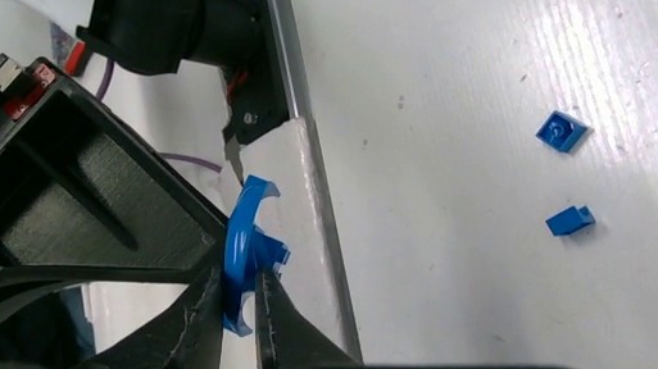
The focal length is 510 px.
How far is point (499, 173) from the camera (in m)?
0.29
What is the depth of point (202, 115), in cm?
57.7
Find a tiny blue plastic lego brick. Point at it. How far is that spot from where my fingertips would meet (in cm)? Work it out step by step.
Where the fingertips would meet: pixel (239, 276), depth: about 14.9 cm
Tiny blue plastic lego brick: pixel (573, 219), depth: about 24.6 cm
Forward = object depth - fingertip depth = 24.6 - 14.9 = 9.7 cm
Right of the fingertips: about 16.1 cm
Down from the fingertips: about -1.6 cm
Total distance = sqrt(forward^2 + right^2 + down^2) = sqrt(9.7^2 + 16.1^2 + (-1.6)^2) = 18.9 cm
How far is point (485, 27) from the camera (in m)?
0.30
